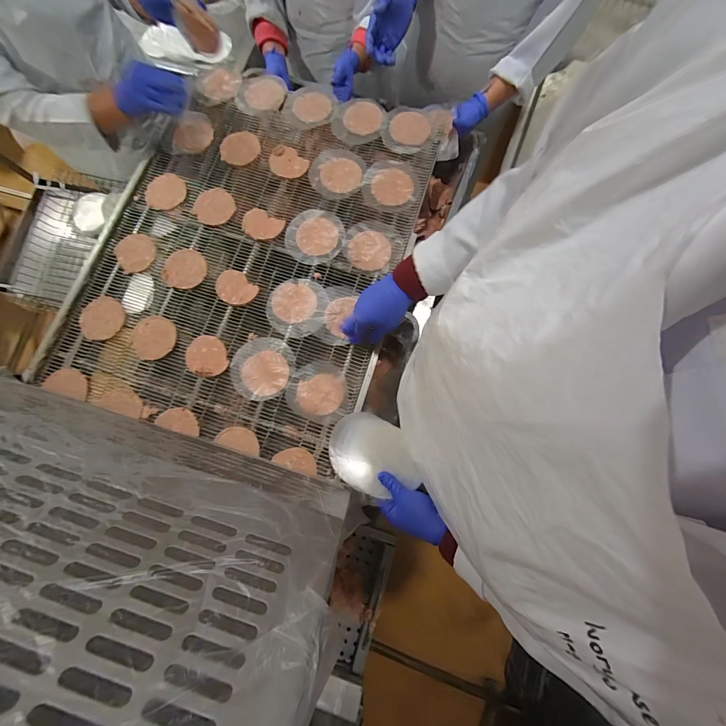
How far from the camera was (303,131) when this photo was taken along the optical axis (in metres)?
0.687

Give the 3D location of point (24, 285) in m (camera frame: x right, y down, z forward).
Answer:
(-1.082, -0.249, 0.979)

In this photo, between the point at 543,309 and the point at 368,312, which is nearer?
the point at 543,309

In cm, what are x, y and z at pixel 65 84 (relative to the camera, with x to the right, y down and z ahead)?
(-68.7, -64.2, 70.7)

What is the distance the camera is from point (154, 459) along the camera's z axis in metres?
0.374

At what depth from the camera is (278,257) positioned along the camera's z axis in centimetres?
63.4

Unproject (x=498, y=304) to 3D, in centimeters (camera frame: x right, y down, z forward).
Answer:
(7.6, -3.3, 17.2)

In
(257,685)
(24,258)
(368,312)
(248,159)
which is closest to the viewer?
(257,685)

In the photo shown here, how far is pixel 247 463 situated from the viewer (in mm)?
456

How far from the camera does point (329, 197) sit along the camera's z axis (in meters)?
0.650

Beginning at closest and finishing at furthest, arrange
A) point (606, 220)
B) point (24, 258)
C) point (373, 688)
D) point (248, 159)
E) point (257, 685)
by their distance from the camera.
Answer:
1. point (606, 220)
2. point (257, 685)
3. point (248, 159)
4. point (24, 258)
5. point (373, 688)

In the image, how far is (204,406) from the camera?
1.913 feet

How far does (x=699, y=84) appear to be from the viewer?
0.372 feet

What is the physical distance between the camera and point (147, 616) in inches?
9.42

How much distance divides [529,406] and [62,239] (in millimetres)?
1442

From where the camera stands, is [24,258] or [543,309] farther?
[24,258]

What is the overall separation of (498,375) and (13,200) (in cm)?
287.6

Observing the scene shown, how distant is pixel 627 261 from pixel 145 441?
51.7 centimetres

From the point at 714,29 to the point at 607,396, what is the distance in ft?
0.527

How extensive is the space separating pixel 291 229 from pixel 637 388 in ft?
2.172

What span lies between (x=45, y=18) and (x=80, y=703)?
1.156 m

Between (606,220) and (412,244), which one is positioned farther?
(412,244)

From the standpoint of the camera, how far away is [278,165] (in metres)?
0.668
